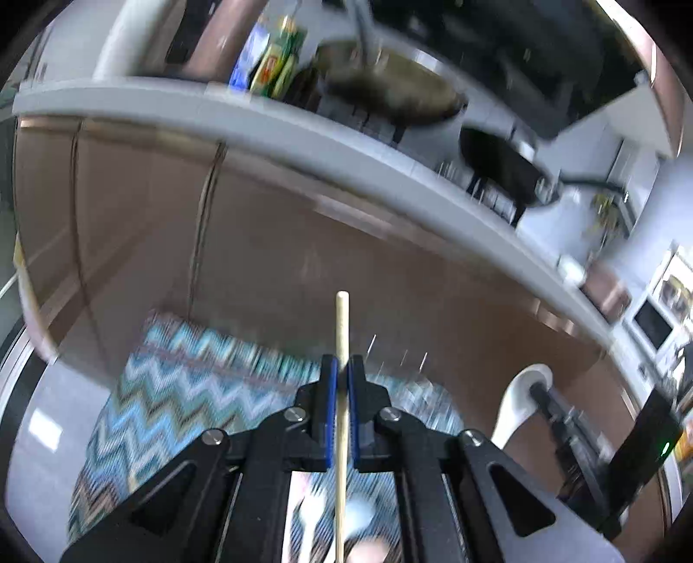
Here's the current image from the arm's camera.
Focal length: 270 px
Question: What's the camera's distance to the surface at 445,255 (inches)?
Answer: 12.9 inches

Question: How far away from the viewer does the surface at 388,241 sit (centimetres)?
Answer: 31.3 centimetres

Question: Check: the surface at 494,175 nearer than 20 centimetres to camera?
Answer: No

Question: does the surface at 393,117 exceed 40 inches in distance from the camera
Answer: No

